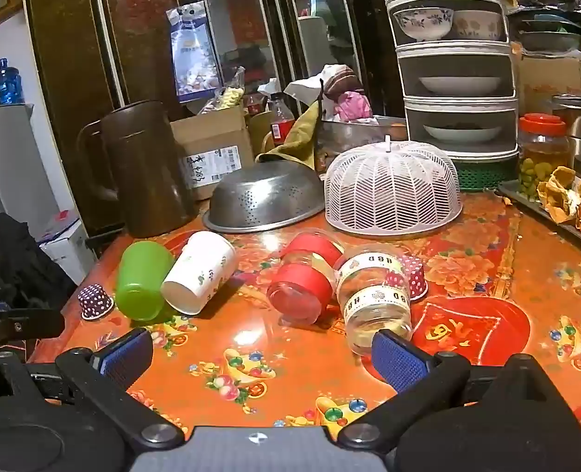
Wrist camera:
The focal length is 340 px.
point x=401, y=247 to point x=527, y=286 depth separation - 12.6 centimetres.
closer: point x=485, y=118 or point x=357, y=361 - Point x=357, y=361.
camera-to-point x=266, y=174 distance - 60.4 centimetres.
point x=357, y=361 ↔ point x=426, y=68 distance - 52.1 centimetres.
range to point x=426, y=68 - 53.6 centimetres.
distance from camera to point x=531, y=141 - 42.1 centimetres.
